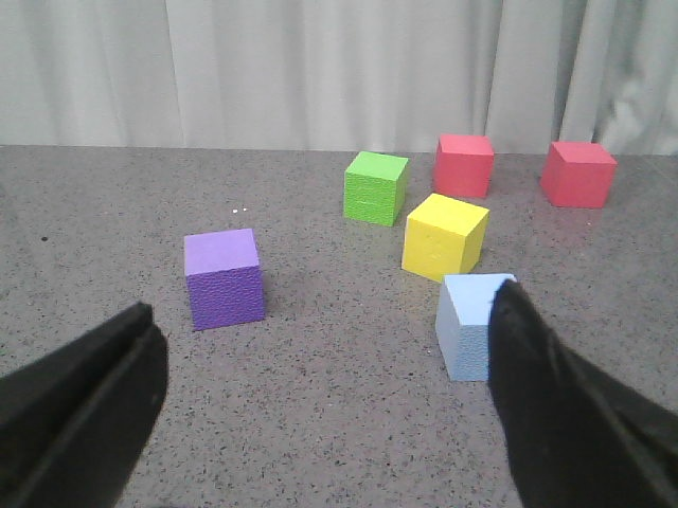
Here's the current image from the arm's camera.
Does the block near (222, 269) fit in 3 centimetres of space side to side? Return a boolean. false
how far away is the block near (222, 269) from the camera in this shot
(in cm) 41.9 centimetres
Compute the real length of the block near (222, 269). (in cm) 8.2 centimetres
